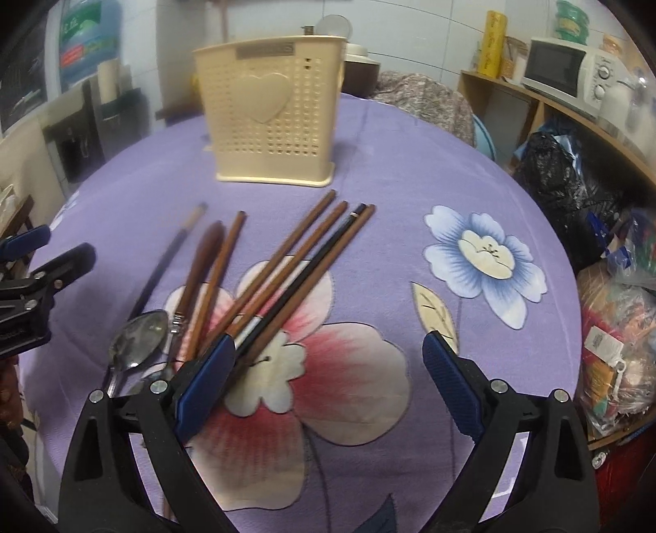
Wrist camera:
- farther from viewpoint the metal spoon at pixel 137,338 vs the lone dark chopstick at pixel 164,262: lone dark chopstick
- Euclidean distance the metal spoon at pixel 137,338 to the brown-handled utensil at pixel 201,266 (inches): 2.8
- the lone dark chopstick at pixel 164,262–the cream perforated holder at pixel 271,118 distance (inches): 6.2
- pixel 329,404 ↔ pixel 420,412 distance (inches): 2.0
